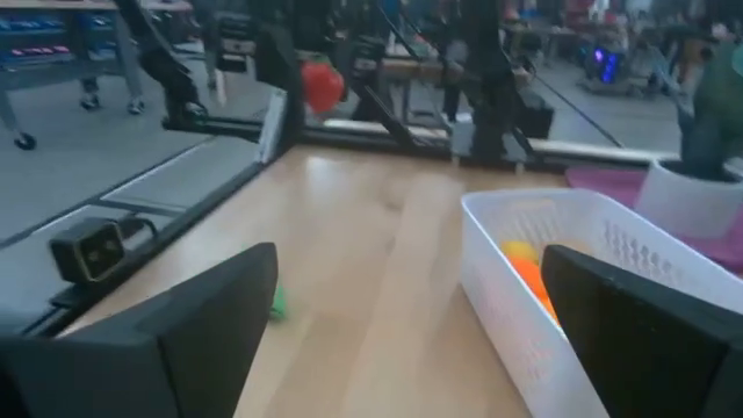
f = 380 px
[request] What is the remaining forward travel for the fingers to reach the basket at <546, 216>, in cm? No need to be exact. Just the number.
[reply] 24
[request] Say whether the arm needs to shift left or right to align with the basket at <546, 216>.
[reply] right
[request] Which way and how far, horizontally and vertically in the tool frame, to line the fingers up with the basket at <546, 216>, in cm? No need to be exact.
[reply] right by 16 and down by 8
